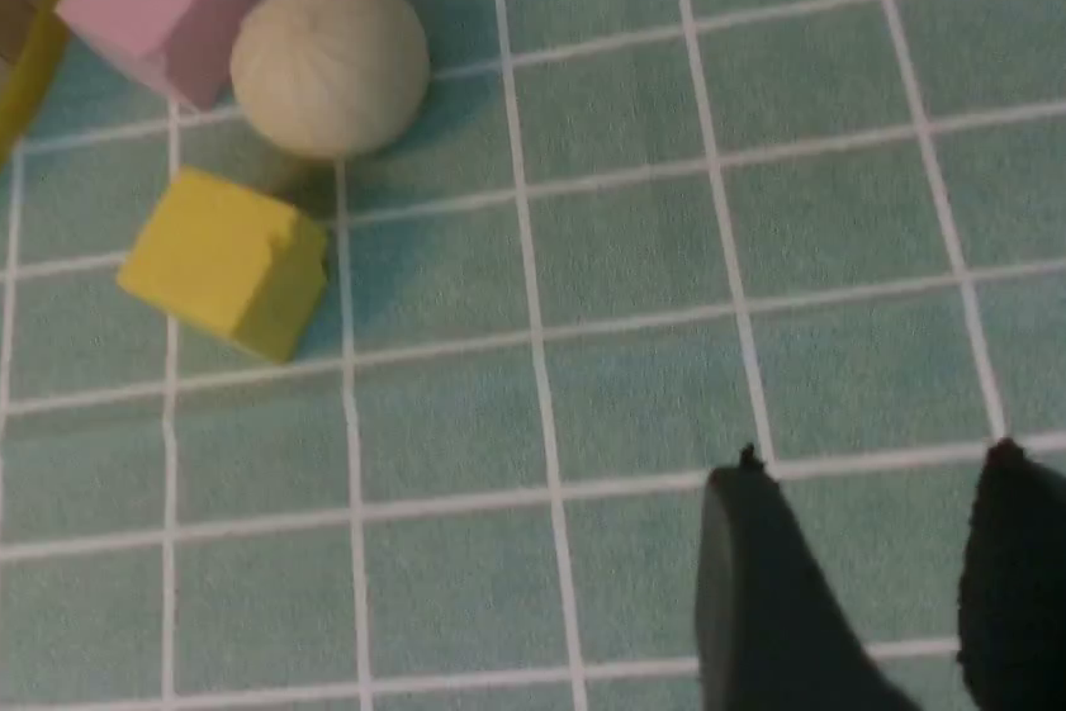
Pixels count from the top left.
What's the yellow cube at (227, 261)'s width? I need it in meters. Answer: About 0.047 m
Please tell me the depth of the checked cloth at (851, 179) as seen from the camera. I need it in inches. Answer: About 10.9 in
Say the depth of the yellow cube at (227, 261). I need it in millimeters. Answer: About 272 mm
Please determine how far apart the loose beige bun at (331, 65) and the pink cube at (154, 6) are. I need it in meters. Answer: About 0.057 m
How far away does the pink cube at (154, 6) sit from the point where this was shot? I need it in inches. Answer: About 12.0 in
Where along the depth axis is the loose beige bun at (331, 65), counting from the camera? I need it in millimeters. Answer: About 283 mm
